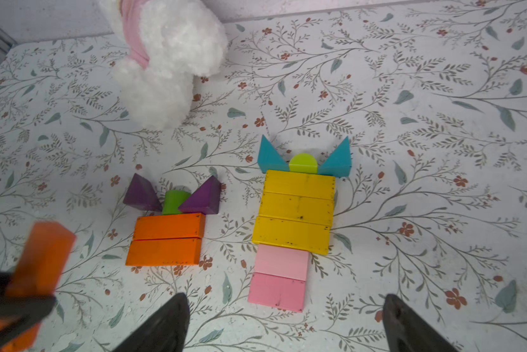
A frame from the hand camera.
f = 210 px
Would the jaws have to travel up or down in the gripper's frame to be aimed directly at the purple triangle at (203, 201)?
Move down.
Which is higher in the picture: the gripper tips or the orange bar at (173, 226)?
In the picture, the orange bar at (173, 226) appears higher than the gripper tips.
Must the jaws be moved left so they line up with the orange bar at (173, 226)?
Yes.
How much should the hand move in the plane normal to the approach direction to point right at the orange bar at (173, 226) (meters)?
It's 0.15 m to the left and 0.08 m down in the gripper's frame.
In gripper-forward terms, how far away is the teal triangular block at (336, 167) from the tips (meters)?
That'd be 0.18 m.
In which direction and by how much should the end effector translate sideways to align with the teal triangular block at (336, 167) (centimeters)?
My estimate is 6 cm to the right.
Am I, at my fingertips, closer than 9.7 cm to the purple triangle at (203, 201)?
No.
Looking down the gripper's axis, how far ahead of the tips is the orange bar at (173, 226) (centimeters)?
Roughly 16 cm ahead of the tips.
